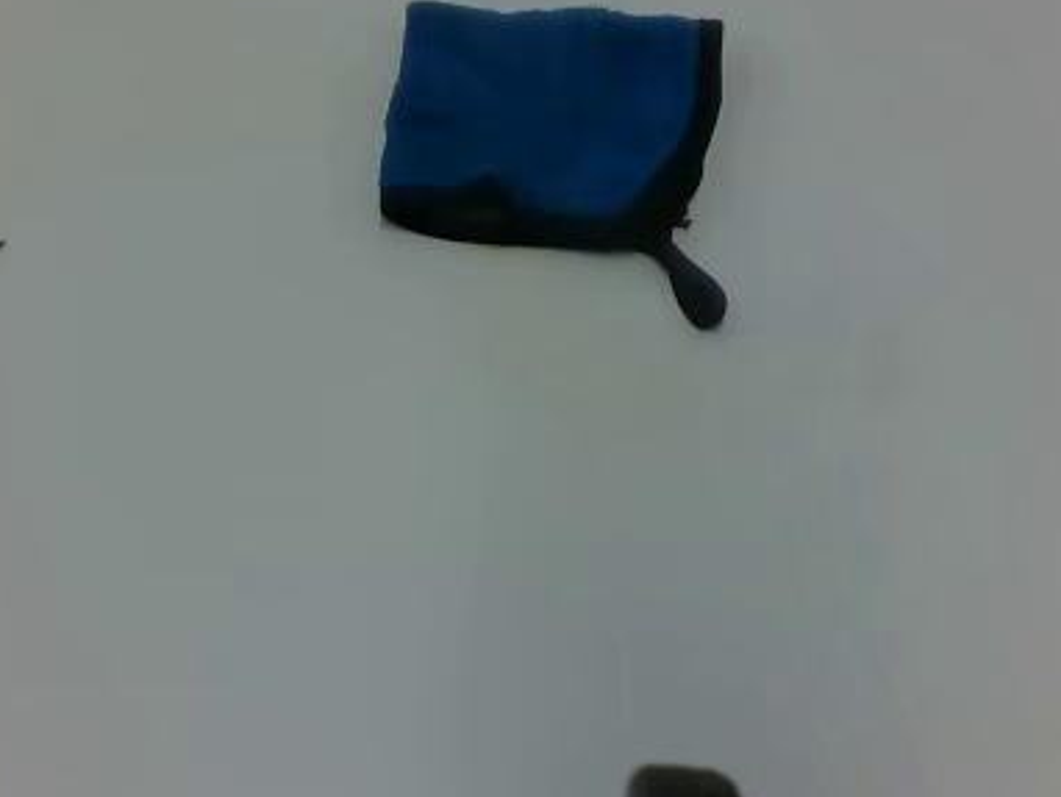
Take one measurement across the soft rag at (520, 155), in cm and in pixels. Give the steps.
Physical span ≈ 11.2 cm
Endpoints: (385, 143), (700, 173)
Apparent span = √((700 − 385)² + (173 − 143)²) = 316 px
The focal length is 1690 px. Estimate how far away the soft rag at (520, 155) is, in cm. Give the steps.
Distance = focal length × physical span / apparent span = 1690 × 11.2 / 316 = 59.9 cm
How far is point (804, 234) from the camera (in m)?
0.595
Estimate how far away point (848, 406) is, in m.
0.557
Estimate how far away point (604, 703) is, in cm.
50.2
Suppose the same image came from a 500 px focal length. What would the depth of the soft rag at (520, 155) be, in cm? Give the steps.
Distance = focal length × physical span / apparent span = 500 × 11.2 / 316 = 17.7 cm
